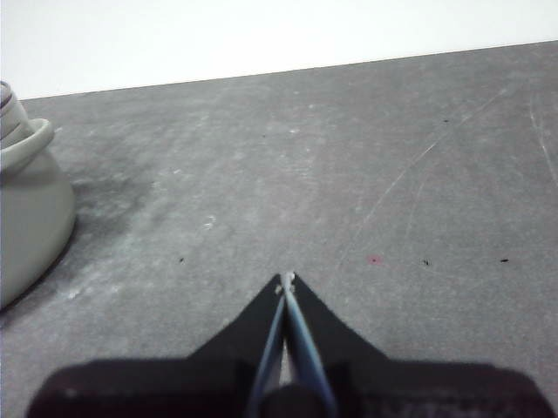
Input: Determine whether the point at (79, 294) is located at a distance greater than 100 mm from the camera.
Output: Yep.
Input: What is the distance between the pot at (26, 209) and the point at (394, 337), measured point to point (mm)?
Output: 278
